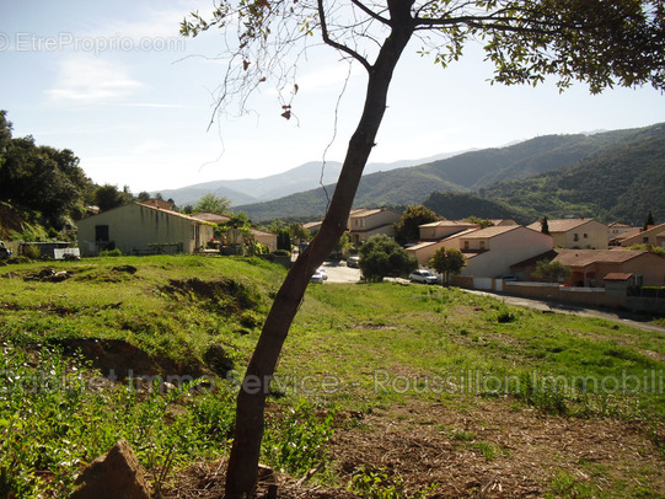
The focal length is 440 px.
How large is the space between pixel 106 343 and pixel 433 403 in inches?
253

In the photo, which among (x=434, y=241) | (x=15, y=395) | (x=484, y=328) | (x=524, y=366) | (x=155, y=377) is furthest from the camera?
(x=434, y=241)

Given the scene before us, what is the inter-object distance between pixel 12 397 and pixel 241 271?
20.7 metres

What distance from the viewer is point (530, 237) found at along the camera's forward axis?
184 ft

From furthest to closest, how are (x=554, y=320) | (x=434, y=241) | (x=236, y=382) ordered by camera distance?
1. (x=434, y=241)
2. (x=554, y=320)
3. (x=236, y=382)

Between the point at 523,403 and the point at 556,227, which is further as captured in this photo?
the point at 556,227

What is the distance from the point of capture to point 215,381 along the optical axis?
934 centimetres

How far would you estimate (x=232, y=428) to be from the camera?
6.03m

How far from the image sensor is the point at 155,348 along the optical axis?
30.0ft

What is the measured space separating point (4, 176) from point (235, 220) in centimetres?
2683

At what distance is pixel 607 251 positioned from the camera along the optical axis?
49.1m

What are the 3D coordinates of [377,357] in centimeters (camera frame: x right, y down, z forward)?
(141, 333, 1362)

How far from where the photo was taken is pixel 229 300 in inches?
687

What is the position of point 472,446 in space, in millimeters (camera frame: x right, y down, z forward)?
(2080, 2927, 6493)

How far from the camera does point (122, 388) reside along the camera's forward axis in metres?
6.40

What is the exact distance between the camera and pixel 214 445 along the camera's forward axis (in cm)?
527

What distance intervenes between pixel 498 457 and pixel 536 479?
2.51ft

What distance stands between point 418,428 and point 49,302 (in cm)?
836

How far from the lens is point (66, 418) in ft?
14.1

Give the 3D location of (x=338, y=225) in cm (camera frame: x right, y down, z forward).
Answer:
(5, -20, 373)

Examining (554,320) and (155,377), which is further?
(554,320)

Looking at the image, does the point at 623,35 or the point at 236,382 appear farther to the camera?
the point at 236,382

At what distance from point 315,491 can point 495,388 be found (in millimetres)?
7436
